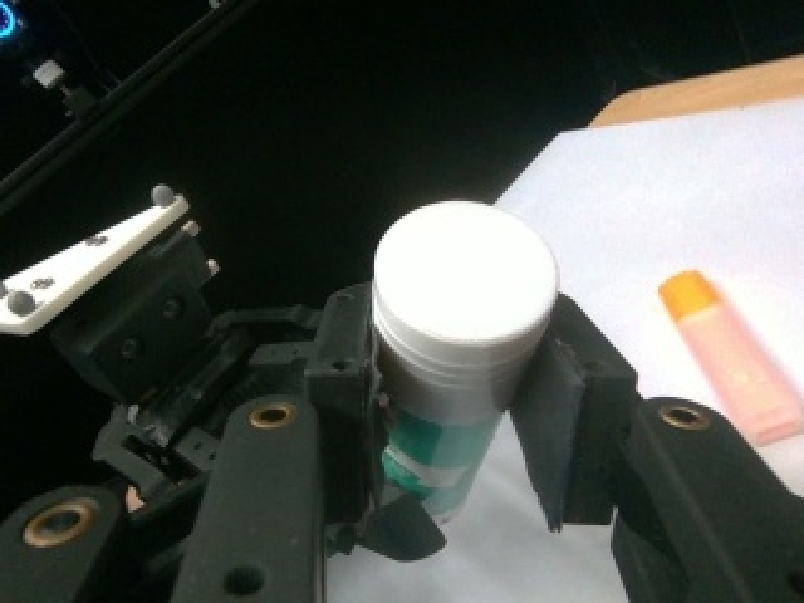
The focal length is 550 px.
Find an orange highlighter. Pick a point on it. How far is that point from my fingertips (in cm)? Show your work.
Where the fingertips would meet: at (434, 332), depth ≈ 11.2 cm
Orange highlighter: at (760, 398), depth ≈ 24.1 cm
Forward = object depth - fingertip depth = 24.1 - 11.2 = 12.9 cm
Right of the fingertips ≈ 15.5 cm
Down from the fingertips ≈ 3.7 cm
Distance = √(forward² + right² + down²) = √(12.9² + 15.5² + 3.7²) = 20.5 cm
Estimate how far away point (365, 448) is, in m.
0.075
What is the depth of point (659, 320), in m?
0.328
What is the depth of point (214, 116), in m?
0.946
